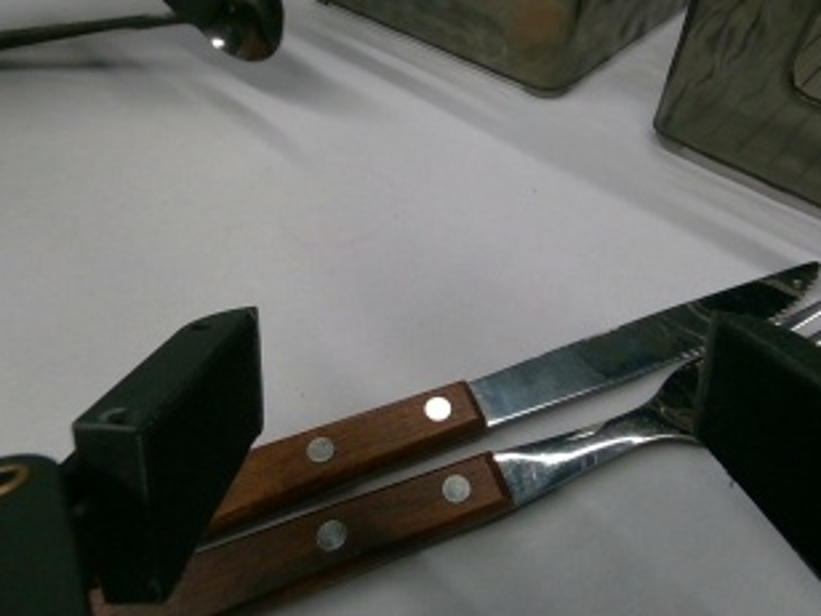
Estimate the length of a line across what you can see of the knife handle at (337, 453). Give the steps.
True span ≈ 1.3 cm
Endpoints: (326, 424), (348, 481)
Span in pixels = √((348 - 326)² + (481 - 424)²) = 61 px
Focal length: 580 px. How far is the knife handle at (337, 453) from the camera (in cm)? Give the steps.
Distance from the camera = focal length × true span / span in pixels = 580 × 1.3 / 61 = 12.4 cm
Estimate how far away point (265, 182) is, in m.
0.200
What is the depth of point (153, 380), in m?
0.069
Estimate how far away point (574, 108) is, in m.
0.217
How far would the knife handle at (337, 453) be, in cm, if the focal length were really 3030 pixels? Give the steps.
Distance from the camera = focal length × true span / span in pixels = 3030 × 1.3 / 61 = 64.6 cm
